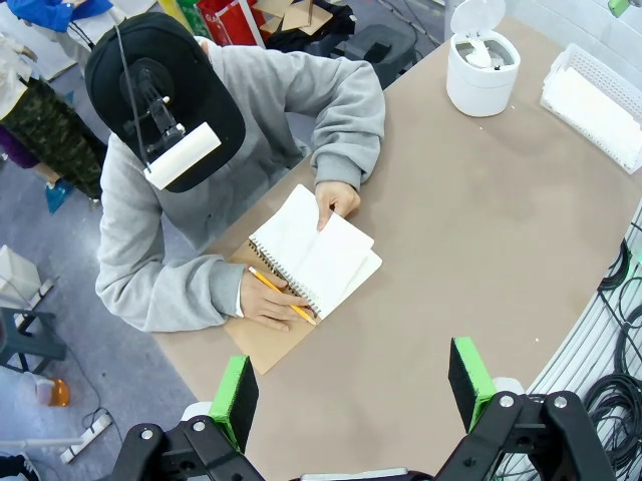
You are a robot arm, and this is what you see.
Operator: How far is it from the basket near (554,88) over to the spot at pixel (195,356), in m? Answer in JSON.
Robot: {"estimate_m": 0.957}
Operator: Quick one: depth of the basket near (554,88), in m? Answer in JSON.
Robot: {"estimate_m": 0.661}
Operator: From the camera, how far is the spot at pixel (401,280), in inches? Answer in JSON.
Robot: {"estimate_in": 23.6}
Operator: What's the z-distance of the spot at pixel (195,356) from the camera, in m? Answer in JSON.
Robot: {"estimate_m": 0.619}
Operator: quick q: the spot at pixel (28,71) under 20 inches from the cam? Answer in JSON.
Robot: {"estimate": false}
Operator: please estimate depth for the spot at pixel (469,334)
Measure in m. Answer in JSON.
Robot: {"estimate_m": 0.548}
